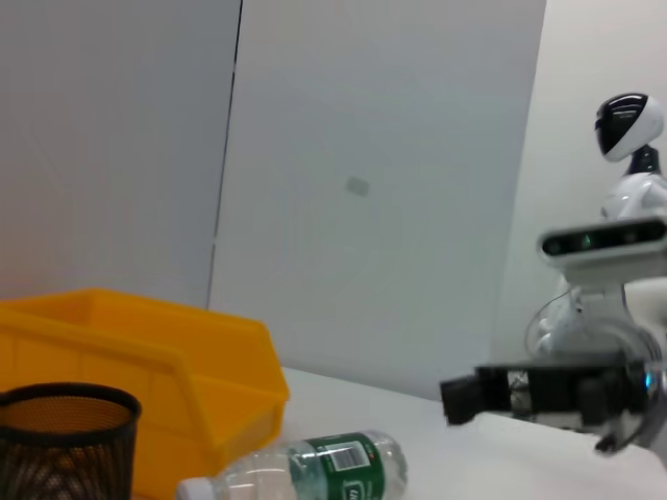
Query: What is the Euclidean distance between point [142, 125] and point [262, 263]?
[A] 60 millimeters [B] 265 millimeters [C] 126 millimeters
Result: B
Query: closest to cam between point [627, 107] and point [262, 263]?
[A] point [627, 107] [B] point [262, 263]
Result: B
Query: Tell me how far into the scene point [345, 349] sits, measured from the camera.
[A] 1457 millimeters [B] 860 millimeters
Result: B
